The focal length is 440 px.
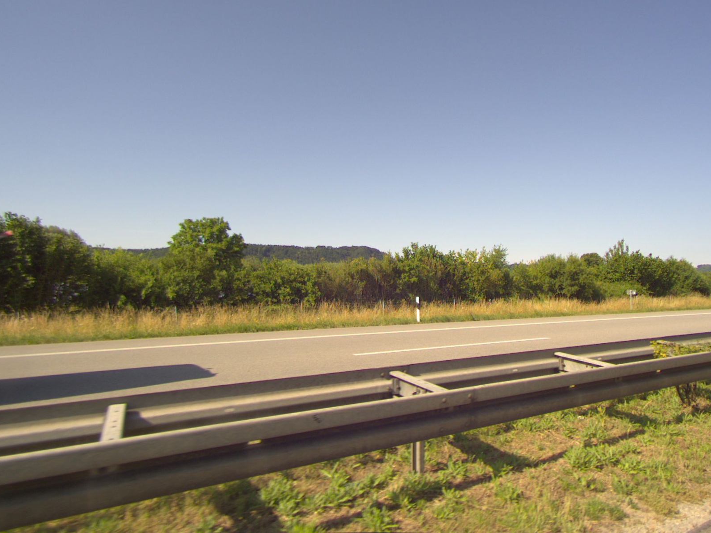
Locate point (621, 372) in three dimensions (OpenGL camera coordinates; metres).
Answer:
(2.52, -0.96, -4.00)

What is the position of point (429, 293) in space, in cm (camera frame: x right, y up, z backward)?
(523, -180, -3036)

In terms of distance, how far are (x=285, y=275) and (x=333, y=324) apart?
11286mm

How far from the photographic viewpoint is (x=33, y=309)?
5518 millimetres

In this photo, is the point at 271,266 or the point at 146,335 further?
the point at 271,266

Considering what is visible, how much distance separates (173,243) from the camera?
669cm

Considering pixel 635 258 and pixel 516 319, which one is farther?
pixel 635 258

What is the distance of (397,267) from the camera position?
29.0m

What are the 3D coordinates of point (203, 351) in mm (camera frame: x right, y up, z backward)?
(-3130, -1695, -9243)

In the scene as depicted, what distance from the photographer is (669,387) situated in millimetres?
5247

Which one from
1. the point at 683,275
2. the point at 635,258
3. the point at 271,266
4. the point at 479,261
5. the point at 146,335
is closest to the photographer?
the point at 146,335

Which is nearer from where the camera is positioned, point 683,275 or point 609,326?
point 609,326

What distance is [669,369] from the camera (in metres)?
4.29

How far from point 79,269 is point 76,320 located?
0.63 metres

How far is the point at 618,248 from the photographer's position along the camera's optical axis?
142ft

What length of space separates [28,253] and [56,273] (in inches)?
14.8

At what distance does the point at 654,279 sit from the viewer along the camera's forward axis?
4177 centimetres

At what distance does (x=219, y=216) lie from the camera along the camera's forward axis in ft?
217

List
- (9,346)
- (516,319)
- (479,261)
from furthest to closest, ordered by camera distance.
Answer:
1. (479,261)
2. (516,319)
3. (9,346)

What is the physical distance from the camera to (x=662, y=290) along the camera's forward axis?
45323mm

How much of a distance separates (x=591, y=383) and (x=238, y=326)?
12226 mm

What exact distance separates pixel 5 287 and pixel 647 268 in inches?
1873

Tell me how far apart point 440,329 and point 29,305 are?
33.2 feet
